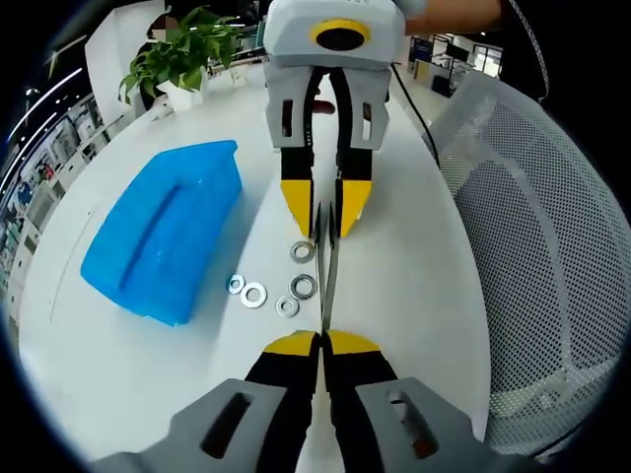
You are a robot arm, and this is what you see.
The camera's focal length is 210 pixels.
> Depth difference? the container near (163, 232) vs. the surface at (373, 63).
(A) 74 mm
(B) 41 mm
(A)
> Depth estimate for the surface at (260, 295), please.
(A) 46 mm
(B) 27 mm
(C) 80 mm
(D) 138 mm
(D)
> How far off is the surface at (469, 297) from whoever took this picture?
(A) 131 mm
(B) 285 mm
(A)
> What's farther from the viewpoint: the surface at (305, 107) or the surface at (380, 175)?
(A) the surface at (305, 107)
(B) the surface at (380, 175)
(B)
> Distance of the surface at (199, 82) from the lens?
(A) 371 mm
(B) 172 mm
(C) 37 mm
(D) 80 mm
(A)
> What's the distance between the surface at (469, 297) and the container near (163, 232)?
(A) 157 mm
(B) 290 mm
(B)
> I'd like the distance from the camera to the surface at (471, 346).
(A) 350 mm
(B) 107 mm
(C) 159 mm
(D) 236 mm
(B)
